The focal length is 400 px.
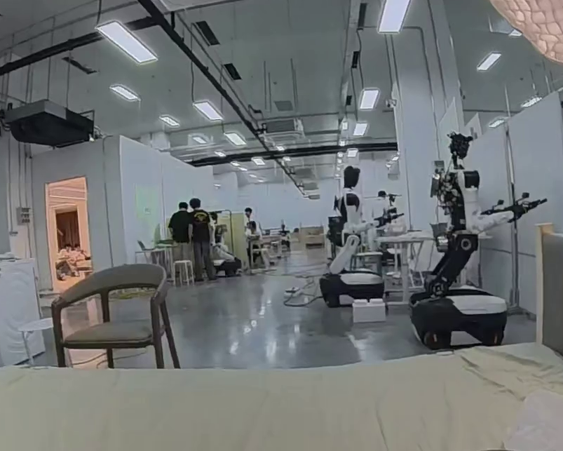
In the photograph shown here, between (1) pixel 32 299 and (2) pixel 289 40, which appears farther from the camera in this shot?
(2) pixel 289 40

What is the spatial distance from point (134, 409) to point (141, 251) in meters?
7.03

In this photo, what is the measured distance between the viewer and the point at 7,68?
190.24 inches

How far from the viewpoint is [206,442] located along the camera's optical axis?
0.72m

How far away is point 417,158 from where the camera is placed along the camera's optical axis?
240.61 inches

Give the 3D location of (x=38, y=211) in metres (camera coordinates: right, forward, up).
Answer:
(-5.119, 7.434, 0.419)

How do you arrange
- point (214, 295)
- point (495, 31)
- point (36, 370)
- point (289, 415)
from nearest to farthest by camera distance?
point (289, 415), point (36, 370), point (214, 295), point (495, 31)

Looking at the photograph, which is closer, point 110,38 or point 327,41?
point 110,38

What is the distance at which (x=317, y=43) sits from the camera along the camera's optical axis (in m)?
7.89

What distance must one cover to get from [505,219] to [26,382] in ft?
9.24

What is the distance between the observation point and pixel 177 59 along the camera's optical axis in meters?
7.63

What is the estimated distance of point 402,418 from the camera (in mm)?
756

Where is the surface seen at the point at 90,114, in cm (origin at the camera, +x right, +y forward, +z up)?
(-400.9, 766.3, 242.5)

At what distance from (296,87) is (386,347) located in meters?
7.29

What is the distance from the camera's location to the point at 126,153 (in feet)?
24.31

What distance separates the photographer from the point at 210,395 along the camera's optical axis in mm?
970

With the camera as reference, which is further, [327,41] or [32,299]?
[327,41]

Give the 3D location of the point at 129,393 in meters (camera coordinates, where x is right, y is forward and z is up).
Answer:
(-0.428, 0.989, -0.460)

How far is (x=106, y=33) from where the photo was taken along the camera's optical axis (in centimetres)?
419.7

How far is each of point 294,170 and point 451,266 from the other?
5938mm

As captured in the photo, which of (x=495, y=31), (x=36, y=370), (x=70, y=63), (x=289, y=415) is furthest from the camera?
(x=70, y=63)

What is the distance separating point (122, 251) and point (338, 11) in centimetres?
612.4

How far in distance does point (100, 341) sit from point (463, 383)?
162.3cm
